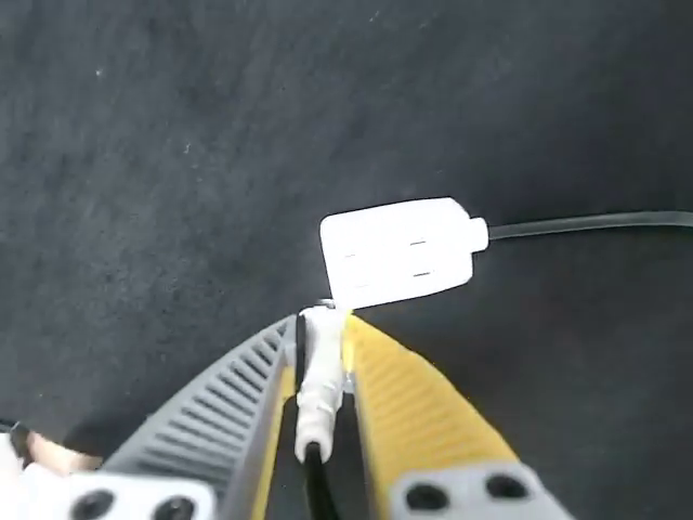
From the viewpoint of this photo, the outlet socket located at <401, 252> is 0.171 m away.
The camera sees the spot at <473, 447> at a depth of 0.085 m.
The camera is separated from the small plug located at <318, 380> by 0.124 m.
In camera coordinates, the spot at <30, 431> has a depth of 0.216 m.
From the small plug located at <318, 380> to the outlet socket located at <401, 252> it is 0.063 m.
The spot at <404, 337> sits 0.203 m from the camera.
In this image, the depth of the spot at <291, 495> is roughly 0.236 m.
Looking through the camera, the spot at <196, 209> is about 0.178 m away.
